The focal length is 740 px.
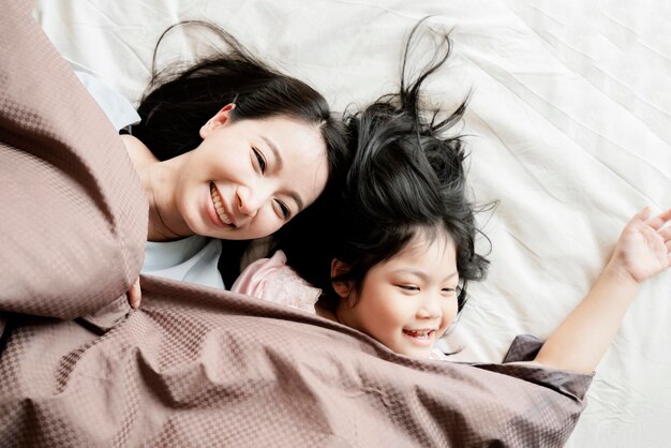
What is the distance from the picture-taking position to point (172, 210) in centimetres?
115

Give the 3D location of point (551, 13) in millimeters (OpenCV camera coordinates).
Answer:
(383, -373, 1310)

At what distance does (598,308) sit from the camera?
3.83 ft

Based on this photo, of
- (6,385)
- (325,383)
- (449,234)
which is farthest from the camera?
(449,234)

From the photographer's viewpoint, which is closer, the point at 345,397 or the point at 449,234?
the point at 345,397

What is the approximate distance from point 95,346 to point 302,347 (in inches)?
9.8

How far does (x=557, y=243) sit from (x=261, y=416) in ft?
1.98

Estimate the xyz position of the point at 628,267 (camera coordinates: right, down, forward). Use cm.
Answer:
(47, 7, 117)

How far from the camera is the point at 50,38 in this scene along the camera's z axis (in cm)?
124

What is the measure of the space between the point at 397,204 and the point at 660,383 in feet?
1.64

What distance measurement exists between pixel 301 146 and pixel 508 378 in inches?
17.9

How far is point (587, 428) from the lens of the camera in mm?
1145

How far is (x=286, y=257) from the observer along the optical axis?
48.4 inches

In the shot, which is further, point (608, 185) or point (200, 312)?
point (608, 185)

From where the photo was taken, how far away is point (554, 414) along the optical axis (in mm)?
1018

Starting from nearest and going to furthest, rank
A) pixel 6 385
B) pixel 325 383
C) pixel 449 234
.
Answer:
1. pixel 6 385
2. pixel 325 383
3. pixel 449 234

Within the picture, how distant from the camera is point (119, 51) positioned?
4.15 ft

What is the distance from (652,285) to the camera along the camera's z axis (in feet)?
3.96

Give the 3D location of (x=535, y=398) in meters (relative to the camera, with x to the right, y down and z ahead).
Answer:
(0.27, 0.24, 1.01)

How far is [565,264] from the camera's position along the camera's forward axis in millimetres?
1215

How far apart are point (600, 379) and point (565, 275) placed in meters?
0.17

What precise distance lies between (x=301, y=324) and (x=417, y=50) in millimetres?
558

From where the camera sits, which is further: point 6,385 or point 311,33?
point 311,33
